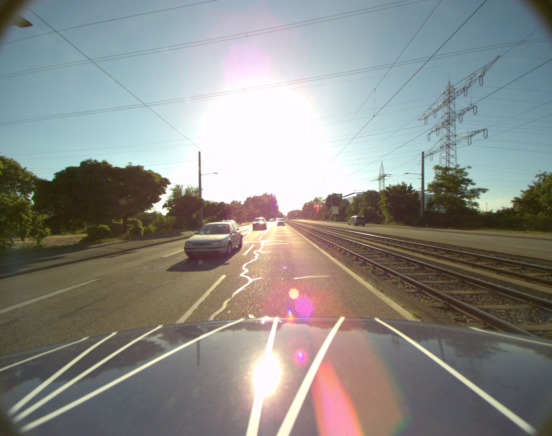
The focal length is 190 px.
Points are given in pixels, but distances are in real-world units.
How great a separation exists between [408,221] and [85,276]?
38780 mm

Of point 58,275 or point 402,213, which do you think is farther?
point 402,213

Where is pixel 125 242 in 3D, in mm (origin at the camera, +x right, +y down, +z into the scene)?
(-10499, 1544, 13410)

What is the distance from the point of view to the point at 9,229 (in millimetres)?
25569

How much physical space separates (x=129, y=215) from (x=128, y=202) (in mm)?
1549

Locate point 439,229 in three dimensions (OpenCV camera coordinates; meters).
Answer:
(20.06, 1.13, 23.96)

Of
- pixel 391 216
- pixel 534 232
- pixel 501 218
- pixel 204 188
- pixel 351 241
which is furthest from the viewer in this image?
pixel 391 216

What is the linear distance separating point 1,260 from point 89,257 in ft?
9.55

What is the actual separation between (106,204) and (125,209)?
4.32 ft

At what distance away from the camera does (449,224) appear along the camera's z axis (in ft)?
82.2

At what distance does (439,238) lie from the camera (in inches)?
565

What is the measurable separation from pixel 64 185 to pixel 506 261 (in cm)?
2116

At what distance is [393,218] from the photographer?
37.5 m

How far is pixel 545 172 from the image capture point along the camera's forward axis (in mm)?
17000

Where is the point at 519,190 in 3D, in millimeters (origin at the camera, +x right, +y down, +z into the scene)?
(23105, -2825, 18486)

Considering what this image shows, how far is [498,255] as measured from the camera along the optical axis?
757 cm

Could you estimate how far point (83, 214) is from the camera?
40.0 ft

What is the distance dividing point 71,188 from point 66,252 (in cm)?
396

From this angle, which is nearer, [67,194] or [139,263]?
[139,263]

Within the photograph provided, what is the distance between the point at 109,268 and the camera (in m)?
7.09

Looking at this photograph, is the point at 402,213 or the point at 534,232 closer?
the point at 534,232

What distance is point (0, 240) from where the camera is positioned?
21701 mm

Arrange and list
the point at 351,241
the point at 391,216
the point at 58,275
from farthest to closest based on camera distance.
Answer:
the point at 391,216 > the point at 351,241 > the point at 58,275
